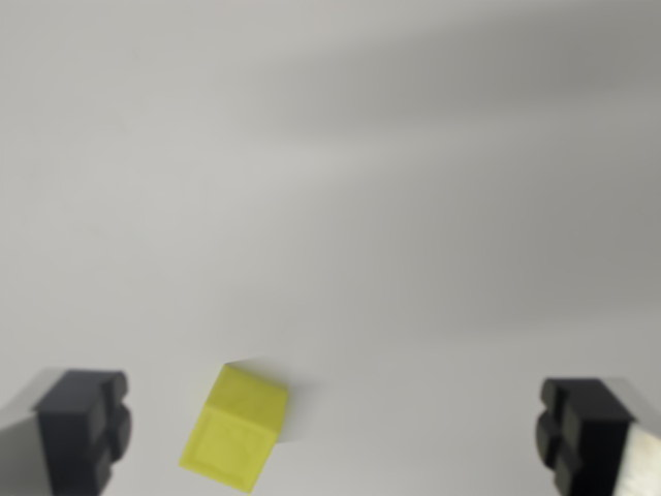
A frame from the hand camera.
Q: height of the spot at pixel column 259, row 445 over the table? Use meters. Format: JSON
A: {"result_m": 0.054}
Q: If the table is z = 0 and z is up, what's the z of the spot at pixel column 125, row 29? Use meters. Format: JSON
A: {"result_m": 0.000}
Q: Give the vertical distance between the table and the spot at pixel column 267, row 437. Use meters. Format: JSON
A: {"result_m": 0.054}
